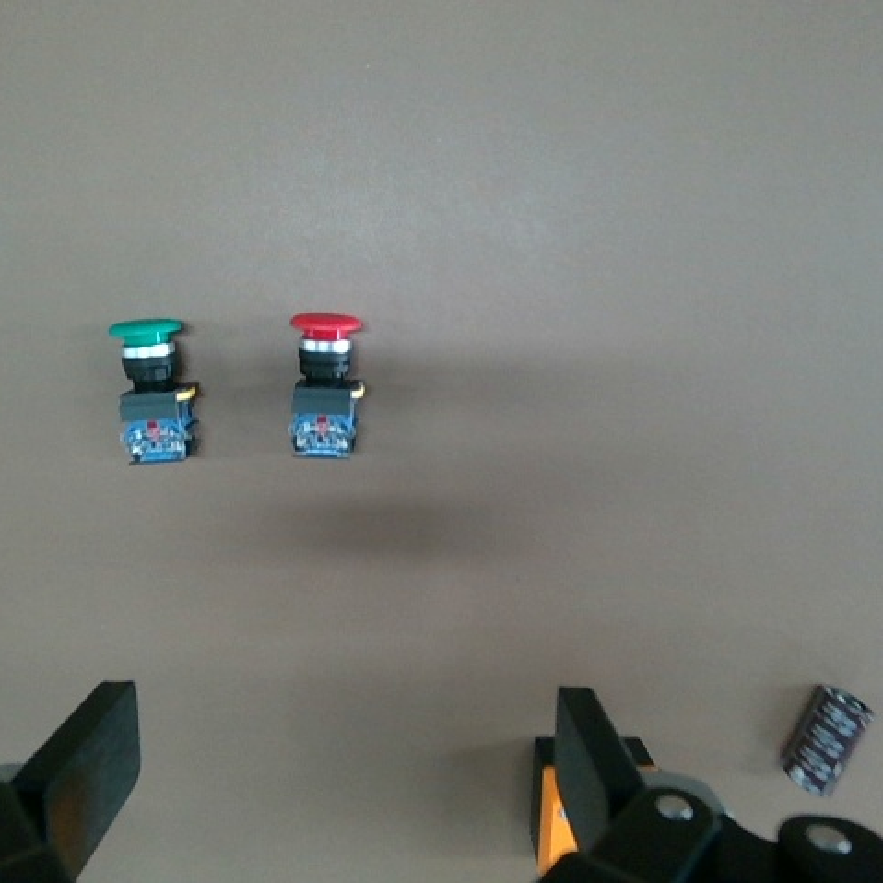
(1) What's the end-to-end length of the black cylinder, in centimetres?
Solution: ~6.6 cm
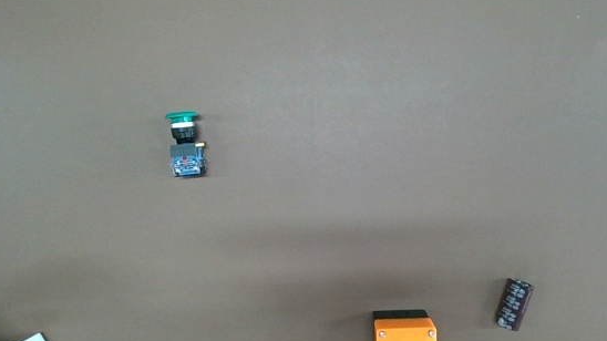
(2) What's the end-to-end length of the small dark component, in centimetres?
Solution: ~6.4 cm
